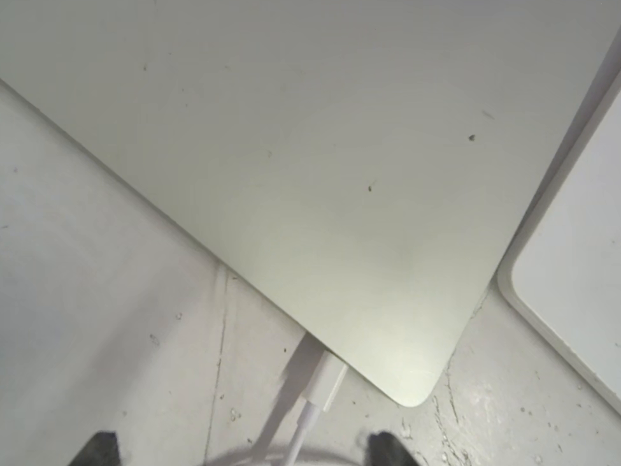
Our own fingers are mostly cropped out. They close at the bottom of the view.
how far should the hand go to the side and up or down to be in front of the white laptop @ (313,27) Right by 1.0 inches and up by 2.9 inches
Robot self-check: advance 9 inches in gripper direction; still short of the white laptop @ (313,27)? No
